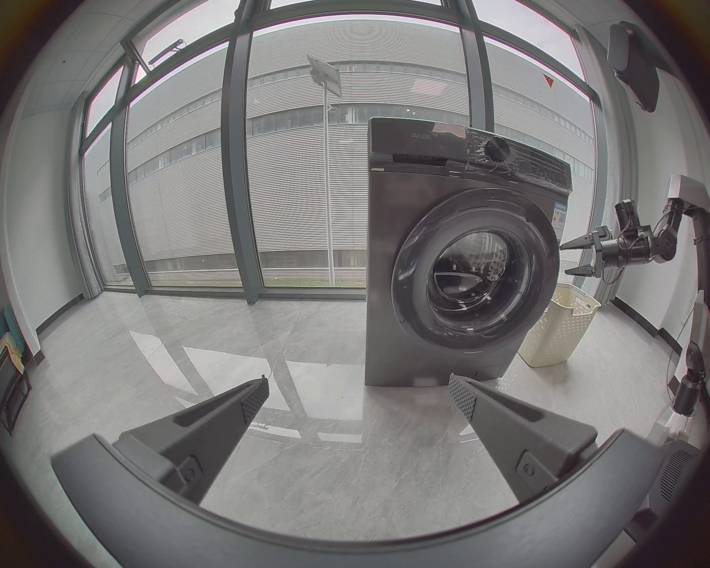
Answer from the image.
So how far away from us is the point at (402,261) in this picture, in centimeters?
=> That's 42.6 cm.
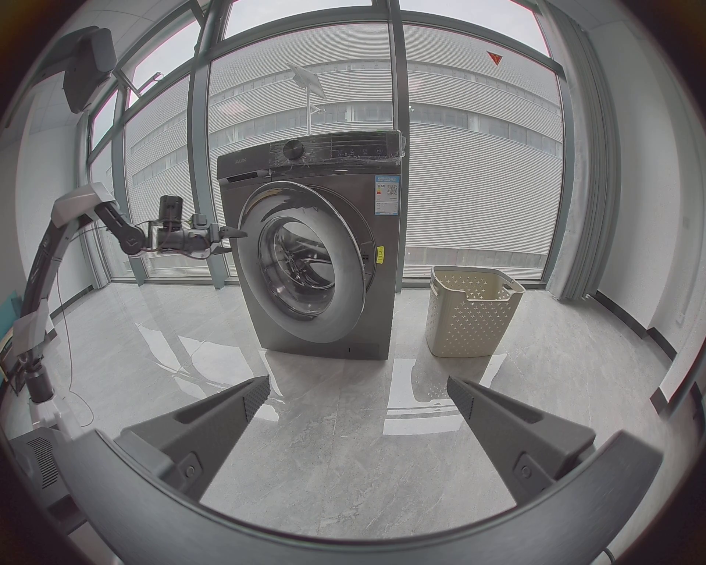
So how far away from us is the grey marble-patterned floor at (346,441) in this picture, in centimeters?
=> That's 48.1 cm.
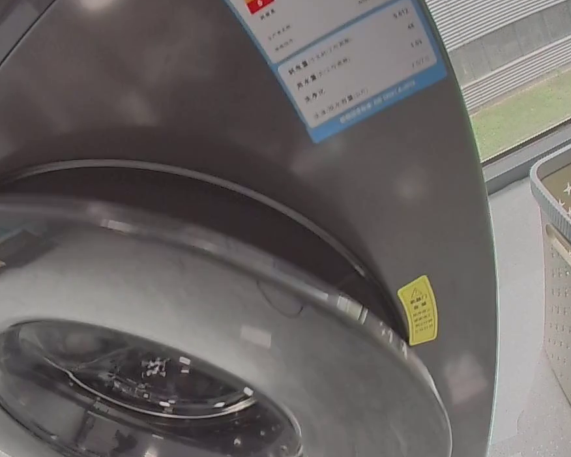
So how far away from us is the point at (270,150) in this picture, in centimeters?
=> That's 15.2 cm.
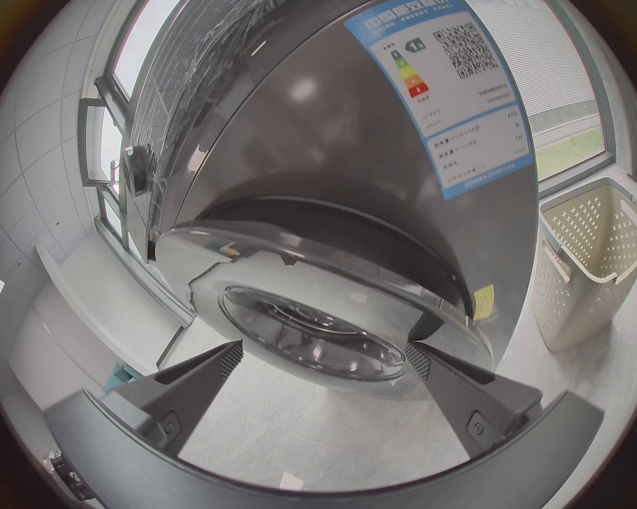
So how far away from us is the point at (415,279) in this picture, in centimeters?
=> That's 13.7 cm.
